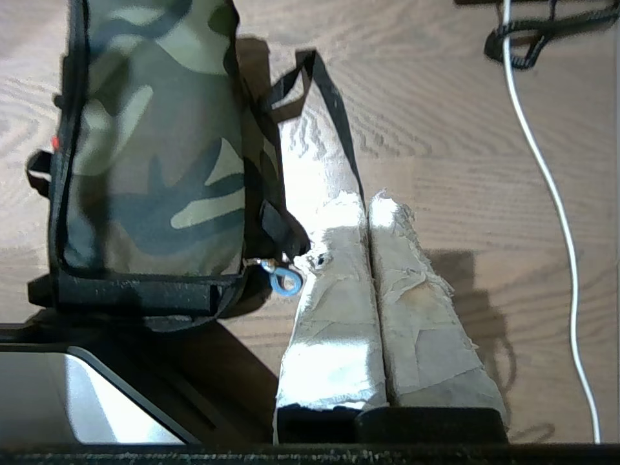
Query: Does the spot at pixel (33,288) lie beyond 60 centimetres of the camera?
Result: No.
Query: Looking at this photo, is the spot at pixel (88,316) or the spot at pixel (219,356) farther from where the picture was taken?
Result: The spot at pixel (219,356).
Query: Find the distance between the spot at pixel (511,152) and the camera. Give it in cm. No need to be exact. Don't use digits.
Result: Fifty-five centimetres.
